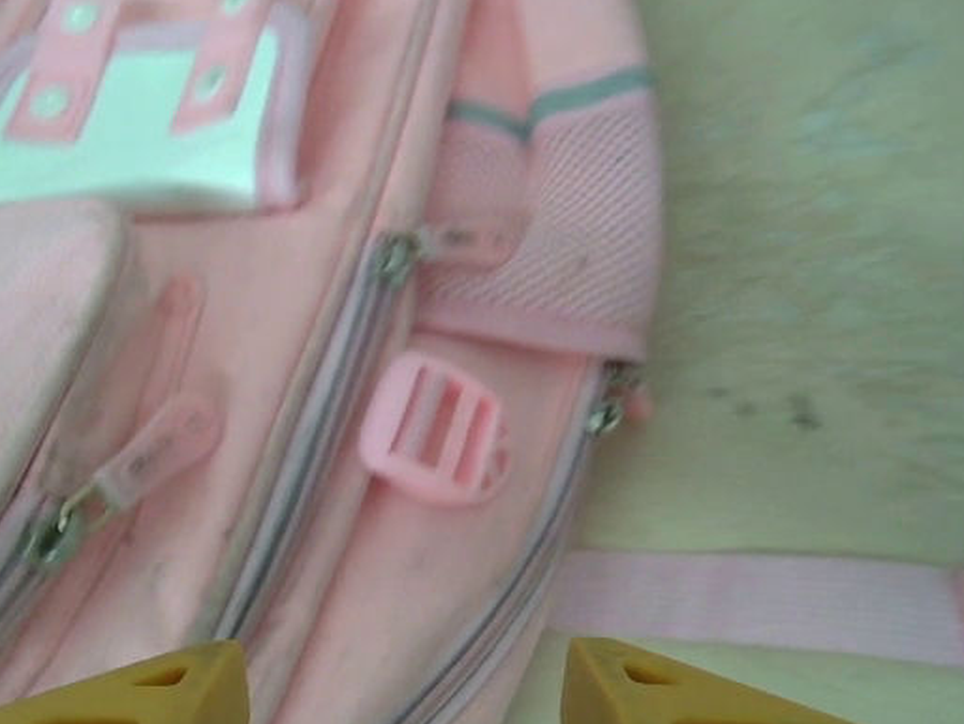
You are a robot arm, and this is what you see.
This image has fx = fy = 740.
How far would my fingertips travel in a straight line to get to the loose pink strap near column 763, row 600?
15.9 cm
With a tolerance of 3 cm, is the gripper pointed at the pink buckle near column 440, row 431?
yes
